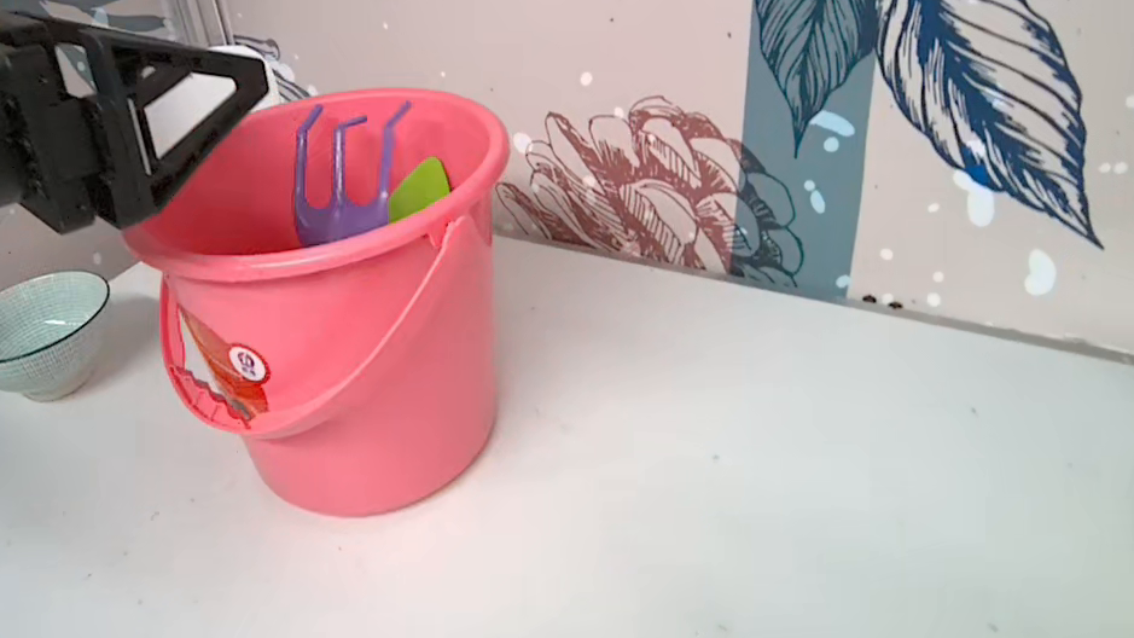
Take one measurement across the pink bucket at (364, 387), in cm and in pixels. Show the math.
Physical size ≈ 23.9 cm
Opposite edges: (302, 507), (321, 97)
Size in pixels = √((321 − 302)² + (507 − 97)²) = 410 px
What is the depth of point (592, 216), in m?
0.717
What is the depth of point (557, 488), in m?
0.474
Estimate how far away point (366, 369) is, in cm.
38.3
